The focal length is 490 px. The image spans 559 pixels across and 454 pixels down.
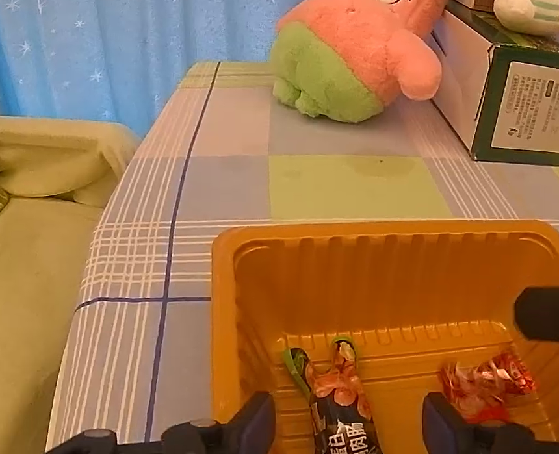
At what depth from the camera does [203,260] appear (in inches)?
13.58

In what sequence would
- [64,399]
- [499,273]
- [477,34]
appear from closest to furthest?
[64,399] → [499,273] → [477,34]

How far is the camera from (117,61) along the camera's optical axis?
983 millimetres

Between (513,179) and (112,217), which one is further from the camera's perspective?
(513,179)

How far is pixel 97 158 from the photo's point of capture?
0.92m

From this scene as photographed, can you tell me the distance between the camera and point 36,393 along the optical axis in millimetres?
649

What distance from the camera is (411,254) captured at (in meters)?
0.28

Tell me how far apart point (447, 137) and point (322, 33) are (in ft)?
0.57

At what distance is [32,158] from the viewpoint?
96.2cm

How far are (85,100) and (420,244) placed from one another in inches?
39.99

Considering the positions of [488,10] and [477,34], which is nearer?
[477,34]

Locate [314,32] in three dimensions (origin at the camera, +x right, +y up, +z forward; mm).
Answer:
(31, 198, 466)

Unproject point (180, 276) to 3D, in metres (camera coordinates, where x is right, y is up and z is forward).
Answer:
(-0.070, -0.033, 0.334)

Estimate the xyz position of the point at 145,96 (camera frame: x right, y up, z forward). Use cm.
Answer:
(-29.8, 28.9, 101.6)

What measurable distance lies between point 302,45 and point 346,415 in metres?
0.38

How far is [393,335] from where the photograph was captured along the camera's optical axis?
293mm

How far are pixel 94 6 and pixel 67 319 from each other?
63.8 centimetres

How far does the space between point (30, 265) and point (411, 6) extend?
0.77 meters

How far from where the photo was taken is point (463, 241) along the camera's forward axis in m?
0.27

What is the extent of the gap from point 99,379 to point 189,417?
0.06m

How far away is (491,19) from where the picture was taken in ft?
1.46

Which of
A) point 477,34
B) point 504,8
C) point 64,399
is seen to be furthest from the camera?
point 477,34

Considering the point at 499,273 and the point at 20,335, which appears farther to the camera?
the point at 20,335
